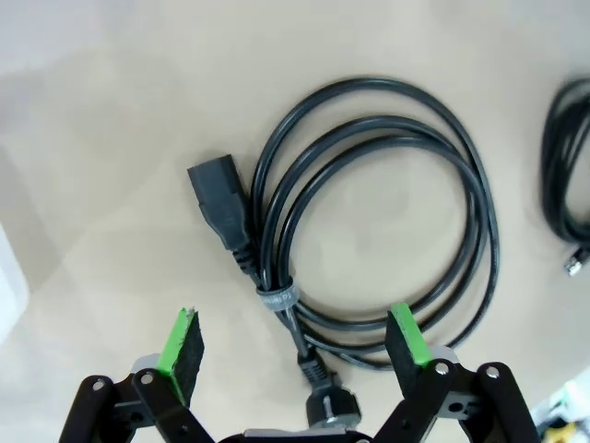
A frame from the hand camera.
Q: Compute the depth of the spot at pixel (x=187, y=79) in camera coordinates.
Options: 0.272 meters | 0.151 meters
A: 0.151 meters
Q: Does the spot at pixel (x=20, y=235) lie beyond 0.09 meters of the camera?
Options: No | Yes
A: Yes
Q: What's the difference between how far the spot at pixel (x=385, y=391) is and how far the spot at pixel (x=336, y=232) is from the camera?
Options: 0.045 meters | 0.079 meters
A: 0.045 meters
